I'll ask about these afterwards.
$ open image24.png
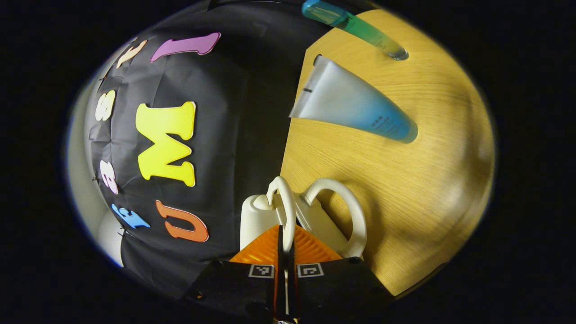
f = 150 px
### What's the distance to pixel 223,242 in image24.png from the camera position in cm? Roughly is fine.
Around 61 cm.

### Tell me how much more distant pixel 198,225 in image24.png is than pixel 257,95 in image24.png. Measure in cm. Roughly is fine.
Around 12 cm.

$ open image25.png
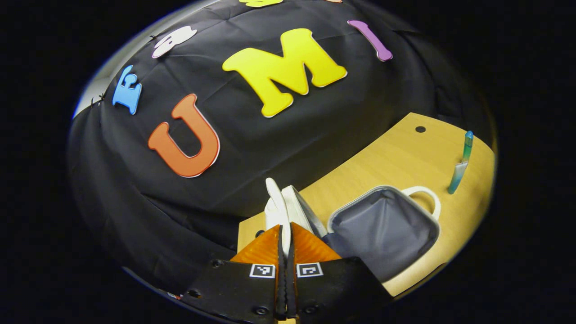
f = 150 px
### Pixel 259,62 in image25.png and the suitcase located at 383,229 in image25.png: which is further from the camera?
Pixel 259,62 in image25.png.

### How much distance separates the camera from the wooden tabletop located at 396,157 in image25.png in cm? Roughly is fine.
Around 44 cm.

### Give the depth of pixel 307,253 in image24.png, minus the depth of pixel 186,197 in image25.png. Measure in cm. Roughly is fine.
-41 cm.

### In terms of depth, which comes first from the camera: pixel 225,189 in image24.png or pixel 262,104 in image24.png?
Pixel 262,104 in image24.png.

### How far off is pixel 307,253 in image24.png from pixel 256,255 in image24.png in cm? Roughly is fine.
Around 4 cm.

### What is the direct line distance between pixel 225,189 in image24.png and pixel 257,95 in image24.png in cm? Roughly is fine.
Around 41 cm.

